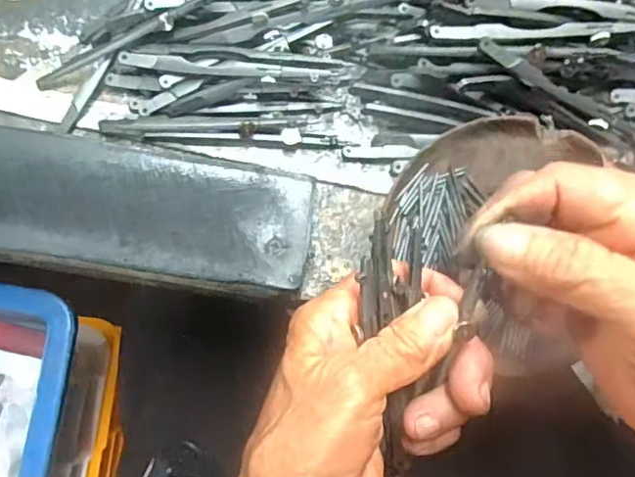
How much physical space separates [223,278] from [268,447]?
3.68 inches

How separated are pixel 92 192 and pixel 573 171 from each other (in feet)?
0.648

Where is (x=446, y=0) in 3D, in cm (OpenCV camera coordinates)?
(5.8, -11.3, 28.8)

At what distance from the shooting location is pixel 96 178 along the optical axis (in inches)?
10.07

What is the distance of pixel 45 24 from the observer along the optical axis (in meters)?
0.279

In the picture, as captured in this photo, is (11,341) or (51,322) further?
(11,341)

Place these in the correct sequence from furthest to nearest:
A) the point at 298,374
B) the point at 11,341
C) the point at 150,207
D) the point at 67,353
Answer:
the point at 11,341 → the point at 67,353 → the point at 150,207 → the point at 298,374

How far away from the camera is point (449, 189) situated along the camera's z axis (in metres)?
0.283

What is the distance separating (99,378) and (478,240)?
19.48 inches

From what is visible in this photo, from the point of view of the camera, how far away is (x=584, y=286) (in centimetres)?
18.8

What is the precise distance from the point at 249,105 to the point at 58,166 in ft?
0.328

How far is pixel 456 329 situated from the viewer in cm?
21.4

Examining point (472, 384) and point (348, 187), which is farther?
point (348, 187)

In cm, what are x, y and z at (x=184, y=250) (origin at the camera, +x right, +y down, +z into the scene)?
(-6.4, 0.6, 25.8)

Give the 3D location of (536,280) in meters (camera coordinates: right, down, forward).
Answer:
(0.069, 0.014, 0.197)

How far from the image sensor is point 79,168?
0.841ft

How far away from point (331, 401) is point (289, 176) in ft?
0.399

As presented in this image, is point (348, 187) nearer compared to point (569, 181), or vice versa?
point (569, 181)

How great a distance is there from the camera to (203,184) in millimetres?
264

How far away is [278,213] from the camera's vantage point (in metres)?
0.269

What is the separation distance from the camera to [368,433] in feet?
0.612

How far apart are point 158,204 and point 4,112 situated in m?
0.096

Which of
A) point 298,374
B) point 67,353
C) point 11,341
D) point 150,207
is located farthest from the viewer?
point 11,341
